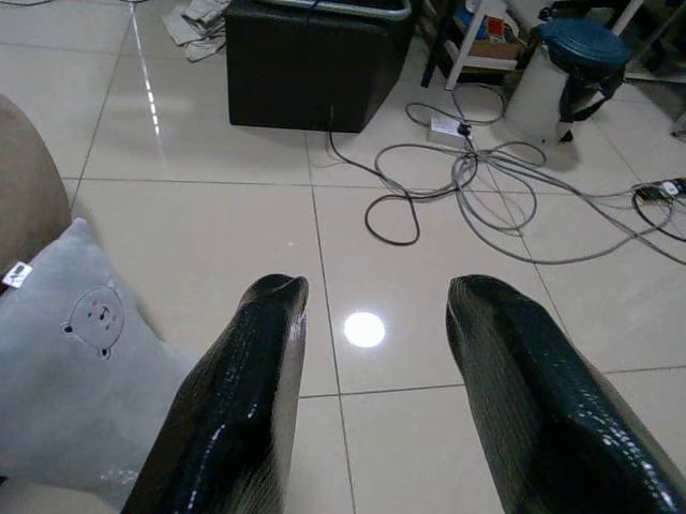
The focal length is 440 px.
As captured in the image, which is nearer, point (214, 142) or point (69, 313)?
point (69, 313)

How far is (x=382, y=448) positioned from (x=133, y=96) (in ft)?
3.489

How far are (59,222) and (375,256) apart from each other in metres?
0.608

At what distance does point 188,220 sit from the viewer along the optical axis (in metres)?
0.960

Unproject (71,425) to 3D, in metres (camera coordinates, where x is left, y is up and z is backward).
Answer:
(0.299, -0.188, -0.480)

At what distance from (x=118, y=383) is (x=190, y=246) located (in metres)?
0.434

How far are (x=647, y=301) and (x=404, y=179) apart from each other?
0.659 m

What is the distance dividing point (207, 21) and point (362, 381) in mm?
1136

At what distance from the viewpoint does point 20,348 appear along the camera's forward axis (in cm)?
42.5

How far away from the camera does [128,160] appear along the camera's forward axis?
1029 millimetres

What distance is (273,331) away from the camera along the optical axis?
0.224 feet

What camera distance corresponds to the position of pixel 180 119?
1.136 metres

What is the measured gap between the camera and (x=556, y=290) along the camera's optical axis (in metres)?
1.017

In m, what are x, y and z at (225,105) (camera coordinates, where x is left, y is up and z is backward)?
(0.323, 0.413, -1.197)

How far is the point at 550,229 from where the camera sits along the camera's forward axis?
44.51 inches

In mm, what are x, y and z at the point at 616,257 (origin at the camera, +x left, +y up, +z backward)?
(-705, -6, -1115)

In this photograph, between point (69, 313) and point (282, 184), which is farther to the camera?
point (282, 184)

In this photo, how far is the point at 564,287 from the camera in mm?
1027

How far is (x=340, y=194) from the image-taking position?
3.536 ft

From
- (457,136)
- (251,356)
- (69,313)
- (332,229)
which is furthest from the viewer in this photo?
(457,136)

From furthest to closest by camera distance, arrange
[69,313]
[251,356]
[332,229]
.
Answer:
[332,229], [69,313], [251,356]

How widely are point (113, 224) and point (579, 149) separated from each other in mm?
1332

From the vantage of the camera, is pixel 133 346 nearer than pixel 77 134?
Yes
